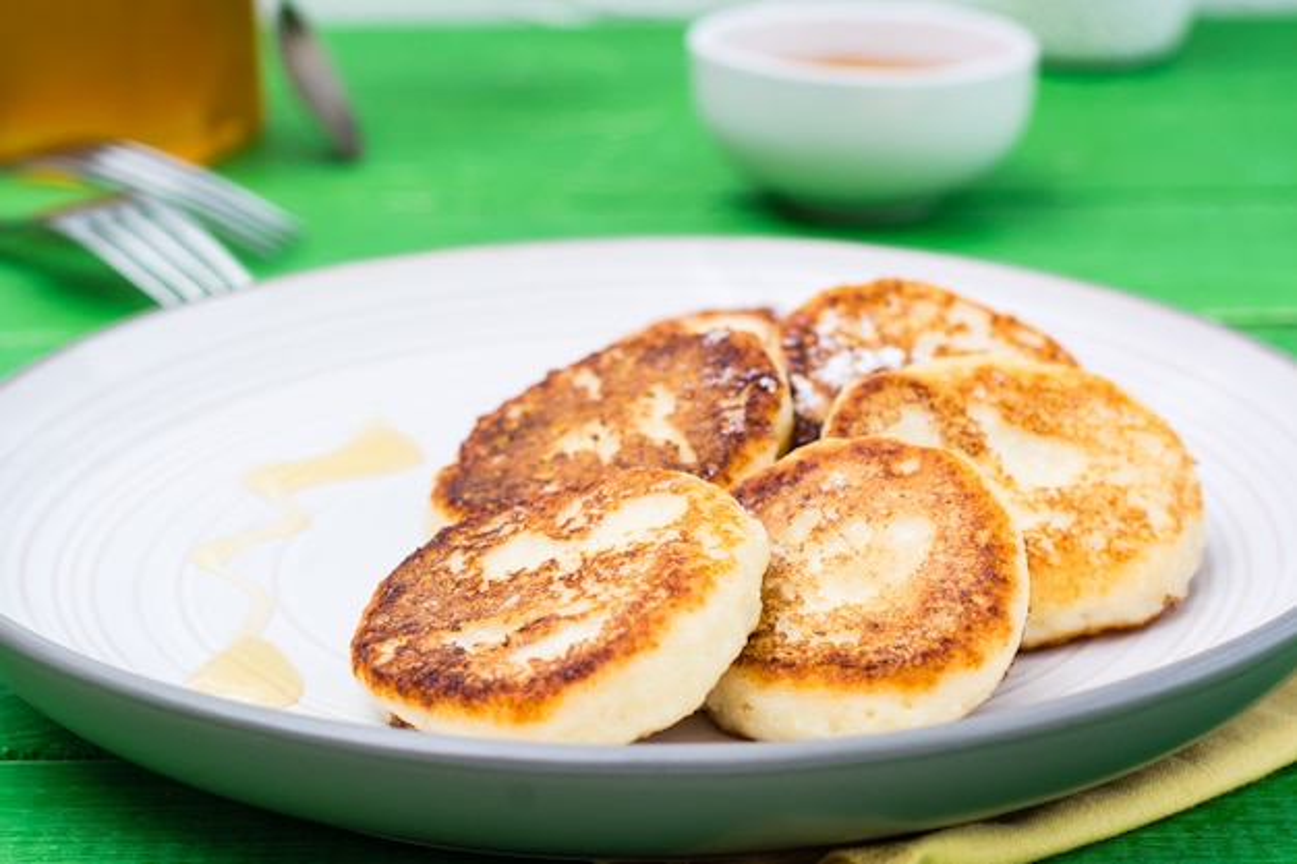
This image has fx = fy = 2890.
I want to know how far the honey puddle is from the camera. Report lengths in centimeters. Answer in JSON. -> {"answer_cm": 59.9}
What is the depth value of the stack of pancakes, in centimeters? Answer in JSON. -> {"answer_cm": 51.1}
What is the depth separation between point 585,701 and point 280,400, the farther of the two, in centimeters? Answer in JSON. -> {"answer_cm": 17.8}
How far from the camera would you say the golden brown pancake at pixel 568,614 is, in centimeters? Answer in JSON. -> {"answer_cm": 48.3}
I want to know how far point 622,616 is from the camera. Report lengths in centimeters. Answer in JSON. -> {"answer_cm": 47.3}
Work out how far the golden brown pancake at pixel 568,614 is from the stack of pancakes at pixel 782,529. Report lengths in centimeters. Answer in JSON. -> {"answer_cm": 4.9}
